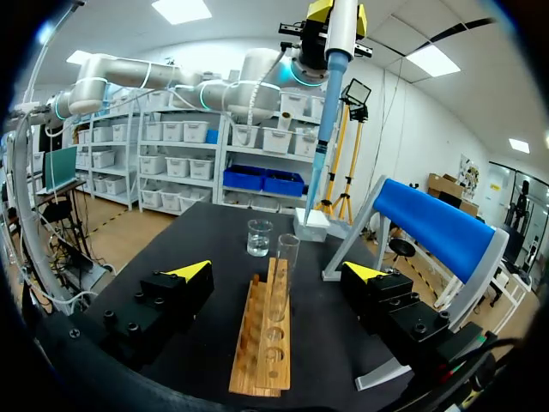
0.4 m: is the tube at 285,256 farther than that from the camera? No.
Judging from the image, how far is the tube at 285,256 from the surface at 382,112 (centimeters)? Approximately 280.1 cm.
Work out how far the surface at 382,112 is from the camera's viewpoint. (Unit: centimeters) Approximately 210.3 cm.
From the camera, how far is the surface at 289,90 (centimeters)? Approximately 204.0 cm.
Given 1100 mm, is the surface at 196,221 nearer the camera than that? Yes.
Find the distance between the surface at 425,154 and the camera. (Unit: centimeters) Approximately 227.9 cm.
